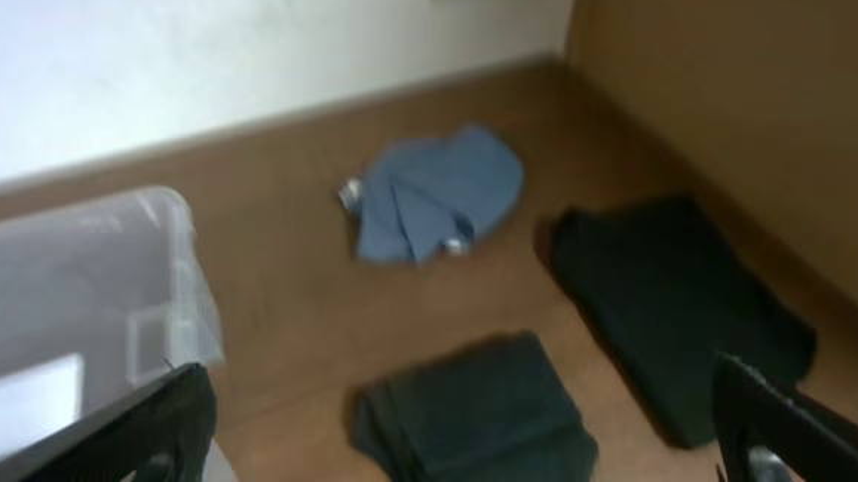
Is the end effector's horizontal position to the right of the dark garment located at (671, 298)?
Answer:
nope
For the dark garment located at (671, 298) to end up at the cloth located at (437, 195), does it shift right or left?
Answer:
left
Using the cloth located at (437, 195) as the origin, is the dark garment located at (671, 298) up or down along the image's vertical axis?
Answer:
down
